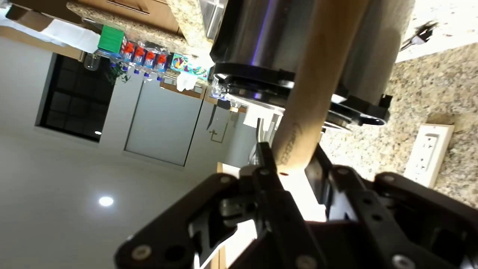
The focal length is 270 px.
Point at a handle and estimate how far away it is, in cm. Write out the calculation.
Position in the image: (337, 14)
Opposite edges: (295, 76), (334, 90)
Size in the image = sqrt((334 - 295)**2 + (90 - 76)**2) = 41 px
Real size ~ 2.1 cm
Distance = focal length * real size / size in the image = 270 * 2.1 / 41 = 13.8 cm
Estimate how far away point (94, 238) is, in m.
4.544
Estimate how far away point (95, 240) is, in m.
4.539
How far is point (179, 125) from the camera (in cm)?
520.8
